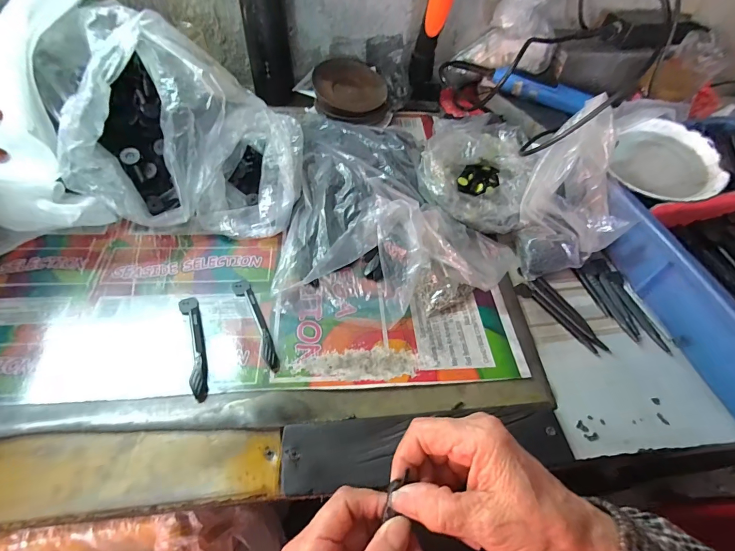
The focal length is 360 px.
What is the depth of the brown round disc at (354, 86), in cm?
58.4
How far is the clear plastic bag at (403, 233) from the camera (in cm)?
42.8
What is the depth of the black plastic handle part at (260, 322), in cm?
34.7
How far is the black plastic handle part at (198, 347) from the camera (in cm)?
32.8
